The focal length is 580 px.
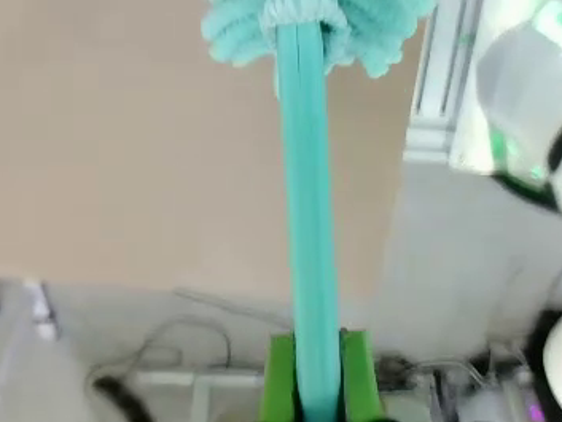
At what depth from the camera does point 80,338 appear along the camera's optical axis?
196.5 centimetres

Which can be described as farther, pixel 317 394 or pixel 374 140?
pixel 374 140

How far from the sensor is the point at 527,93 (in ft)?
1.669

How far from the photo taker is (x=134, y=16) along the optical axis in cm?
42.5

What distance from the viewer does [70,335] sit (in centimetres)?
195.8

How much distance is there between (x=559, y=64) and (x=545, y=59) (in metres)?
0.017

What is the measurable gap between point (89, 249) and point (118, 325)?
56.97 inches

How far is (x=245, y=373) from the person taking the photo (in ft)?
6.695

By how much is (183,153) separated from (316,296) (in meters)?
0.398

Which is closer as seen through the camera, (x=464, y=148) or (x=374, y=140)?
(x=374, y=140)

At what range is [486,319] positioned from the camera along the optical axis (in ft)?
6.195

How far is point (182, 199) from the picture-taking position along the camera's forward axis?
529mm

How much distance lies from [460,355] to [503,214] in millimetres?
649

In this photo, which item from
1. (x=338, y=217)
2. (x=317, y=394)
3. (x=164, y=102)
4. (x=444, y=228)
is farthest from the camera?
(x=444, y=228)

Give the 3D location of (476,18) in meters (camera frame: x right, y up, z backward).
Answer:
(0.208, 0.204, -0.568)

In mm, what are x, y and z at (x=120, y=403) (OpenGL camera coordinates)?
(-632, -759, -2134)

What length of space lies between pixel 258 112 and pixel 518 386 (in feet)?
6.069

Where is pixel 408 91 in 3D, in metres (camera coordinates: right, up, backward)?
(0.106, 0.099, -0.467)

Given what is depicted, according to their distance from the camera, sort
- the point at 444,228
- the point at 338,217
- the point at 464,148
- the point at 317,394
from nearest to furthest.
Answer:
the point at 317,394
the point at 338,217
the point at 464,148
the point at 444,228

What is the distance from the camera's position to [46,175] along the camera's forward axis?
0.512 meters

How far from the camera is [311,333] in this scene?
0.393 feet

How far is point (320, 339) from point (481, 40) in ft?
1.778

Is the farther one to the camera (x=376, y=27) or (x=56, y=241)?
(x=56, y=241)
